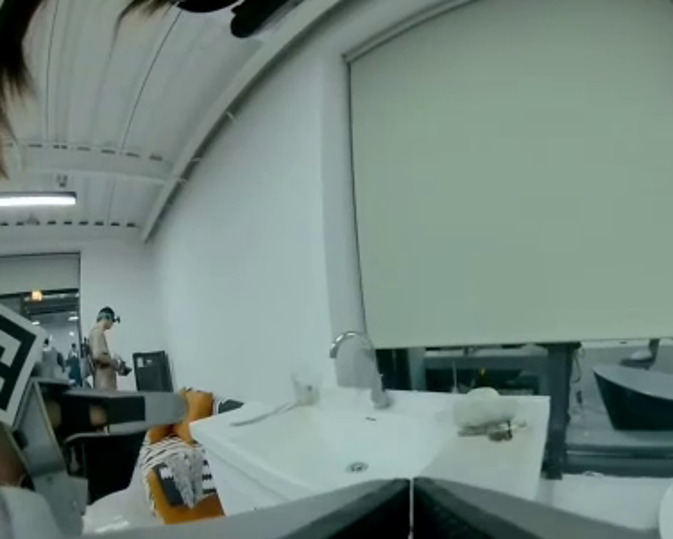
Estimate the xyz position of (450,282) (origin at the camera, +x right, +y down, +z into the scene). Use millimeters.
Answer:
(392, 33, 892)

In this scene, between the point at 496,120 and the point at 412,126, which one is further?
the point at 412,126

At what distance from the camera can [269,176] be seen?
1.493m

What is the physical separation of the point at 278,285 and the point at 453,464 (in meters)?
1.099

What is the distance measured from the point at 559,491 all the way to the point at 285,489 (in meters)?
0.867

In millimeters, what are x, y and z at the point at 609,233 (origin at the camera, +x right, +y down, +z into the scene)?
(755, -157, 539)

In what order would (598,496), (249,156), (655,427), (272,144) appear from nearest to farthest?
1. (598,496)
2. (655,427)
3. (272,144)
4. (249,156)

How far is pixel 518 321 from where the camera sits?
0.703 metres

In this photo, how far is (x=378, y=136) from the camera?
1.217 meters

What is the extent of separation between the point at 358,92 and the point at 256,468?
160.1cm

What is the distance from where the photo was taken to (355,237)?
1245 millimetres

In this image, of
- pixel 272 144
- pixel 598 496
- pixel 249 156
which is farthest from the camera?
pixel 249 156

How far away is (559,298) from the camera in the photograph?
0.623 meters

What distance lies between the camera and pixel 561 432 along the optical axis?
570mm

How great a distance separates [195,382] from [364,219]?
2.116m

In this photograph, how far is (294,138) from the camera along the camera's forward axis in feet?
4.491

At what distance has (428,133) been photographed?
103.2cm

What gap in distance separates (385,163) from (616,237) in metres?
0.919

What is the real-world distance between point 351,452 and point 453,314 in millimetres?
576

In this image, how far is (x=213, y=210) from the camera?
6.668ft

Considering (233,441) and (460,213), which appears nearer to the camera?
(233,441)

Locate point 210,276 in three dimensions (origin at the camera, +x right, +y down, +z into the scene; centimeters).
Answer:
(-90.6, 2.6, 198.3)
